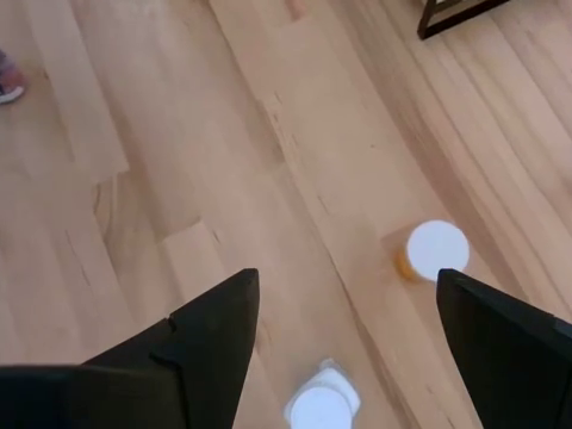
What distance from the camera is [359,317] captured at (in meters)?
0.335

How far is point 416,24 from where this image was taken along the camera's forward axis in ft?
1.288

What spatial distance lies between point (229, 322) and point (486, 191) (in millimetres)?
335

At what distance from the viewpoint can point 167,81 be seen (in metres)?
0.407

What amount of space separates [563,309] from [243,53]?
38.7cm

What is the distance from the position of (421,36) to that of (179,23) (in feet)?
0.834

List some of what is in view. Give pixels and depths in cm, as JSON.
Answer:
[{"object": "orange bottle", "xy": [433, 253], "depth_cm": 27.5}, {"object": "white bottle", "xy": [322, 406], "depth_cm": 24.4}]

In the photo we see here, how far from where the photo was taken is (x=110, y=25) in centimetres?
43.0

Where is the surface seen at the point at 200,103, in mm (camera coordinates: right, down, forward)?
(-85, -112, 397)

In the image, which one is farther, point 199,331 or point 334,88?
point 334,88

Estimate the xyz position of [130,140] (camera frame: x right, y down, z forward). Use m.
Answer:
(-0.153, -0.074, 0.396)

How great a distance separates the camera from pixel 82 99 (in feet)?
1.352

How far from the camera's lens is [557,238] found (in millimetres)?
330

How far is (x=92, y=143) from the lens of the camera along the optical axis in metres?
0.400

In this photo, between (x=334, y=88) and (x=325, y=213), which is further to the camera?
(x=334, y=88)

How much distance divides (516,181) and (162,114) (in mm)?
349

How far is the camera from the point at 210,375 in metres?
0.071

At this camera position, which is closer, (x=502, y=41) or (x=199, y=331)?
(x=199, y=331)
